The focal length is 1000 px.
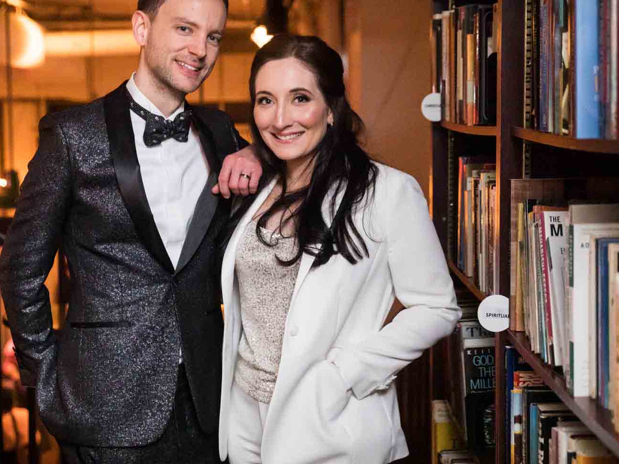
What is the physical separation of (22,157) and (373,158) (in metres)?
4.66

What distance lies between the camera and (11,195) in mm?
6350

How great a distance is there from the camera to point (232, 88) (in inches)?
272

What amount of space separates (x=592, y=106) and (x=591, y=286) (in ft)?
0.95

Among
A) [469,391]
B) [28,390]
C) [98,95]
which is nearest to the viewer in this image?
[469,391]

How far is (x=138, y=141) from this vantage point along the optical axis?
2.28m

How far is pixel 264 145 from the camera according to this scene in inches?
91.1

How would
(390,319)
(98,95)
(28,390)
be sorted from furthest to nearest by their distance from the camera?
(98,95)
(28,390)
(390,319)

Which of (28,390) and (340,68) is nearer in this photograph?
(340,68)

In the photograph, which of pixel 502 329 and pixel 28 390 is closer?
pixel 502 329

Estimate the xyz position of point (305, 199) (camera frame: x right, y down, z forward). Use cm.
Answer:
(-1, -7, 214)

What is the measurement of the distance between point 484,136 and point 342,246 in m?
1.21

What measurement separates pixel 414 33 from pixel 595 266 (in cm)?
587

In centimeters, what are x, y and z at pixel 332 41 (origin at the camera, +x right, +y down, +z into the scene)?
(17, -137, 718)

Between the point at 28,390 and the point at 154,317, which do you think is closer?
the point at 154,317

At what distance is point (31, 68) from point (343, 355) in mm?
4980

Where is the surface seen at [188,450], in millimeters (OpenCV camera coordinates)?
(-278, 502, 2279)

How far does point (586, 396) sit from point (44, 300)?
1243mm

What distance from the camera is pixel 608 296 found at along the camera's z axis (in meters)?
1.52

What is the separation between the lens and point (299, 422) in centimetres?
200

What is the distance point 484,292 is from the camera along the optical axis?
2424 millimetres

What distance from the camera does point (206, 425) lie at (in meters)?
2.27

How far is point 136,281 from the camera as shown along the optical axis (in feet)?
7.24
